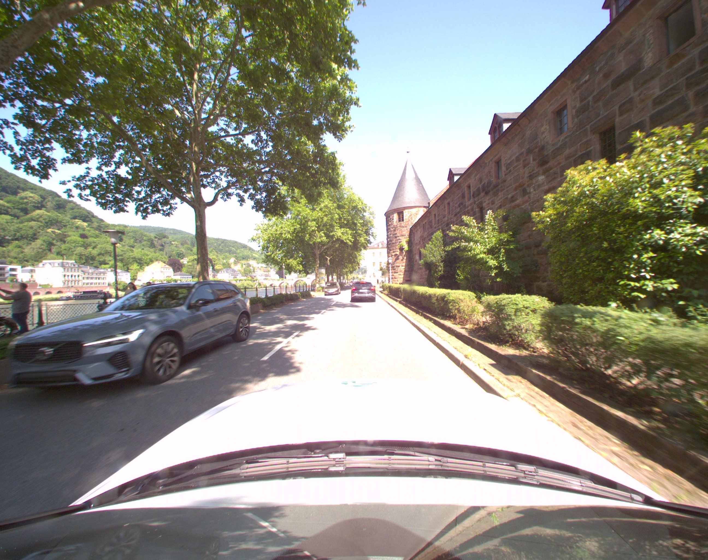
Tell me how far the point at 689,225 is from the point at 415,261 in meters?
31.6

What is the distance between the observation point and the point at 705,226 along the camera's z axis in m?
4.97

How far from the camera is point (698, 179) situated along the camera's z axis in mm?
5341

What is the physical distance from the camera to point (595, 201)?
6.61m

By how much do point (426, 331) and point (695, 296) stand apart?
18.0 ft

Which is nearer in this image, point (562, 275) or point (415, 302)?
point (562, 275)

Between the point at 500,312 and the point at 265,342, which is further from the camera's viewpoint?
the point at 265,342

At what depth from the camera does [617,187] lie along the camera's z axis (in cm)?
574

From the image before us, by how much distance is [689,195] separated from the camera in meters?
5.72

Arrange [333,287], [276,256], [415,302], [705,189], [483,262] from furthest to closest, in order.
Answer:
[276,256] > [333,287] > [483,262] > [415,302] > [705,189]

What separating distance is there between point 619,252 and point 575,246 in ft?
3.35

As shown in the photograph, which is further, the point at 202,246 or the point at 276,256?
the point at 276,256

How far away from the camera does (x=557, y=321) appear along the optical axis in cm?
316

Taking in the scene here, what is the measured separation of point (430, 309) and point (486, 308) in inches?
176

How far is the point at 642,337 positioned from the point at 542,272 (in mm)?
11091

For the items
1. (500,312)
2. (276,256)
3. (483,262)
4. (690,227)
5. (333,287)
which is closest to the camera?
(500,312)

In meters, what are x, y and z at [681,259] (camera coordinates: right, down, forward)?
(6.78, -0.39, 5.57)

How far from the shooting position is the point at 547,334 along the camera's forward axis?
335cm

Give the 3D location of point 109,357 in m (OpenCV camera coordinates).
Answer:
(-3.73, 1.16, 3.95)

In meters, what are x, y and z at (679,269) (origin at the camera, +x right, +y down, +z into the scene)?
(6.65, -0.19, 5.50)

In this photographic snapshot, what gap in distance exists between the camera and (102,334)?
13.4 feet

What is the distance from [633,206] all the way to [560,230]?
2413 mm

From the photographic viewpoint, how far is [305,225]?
127 ft
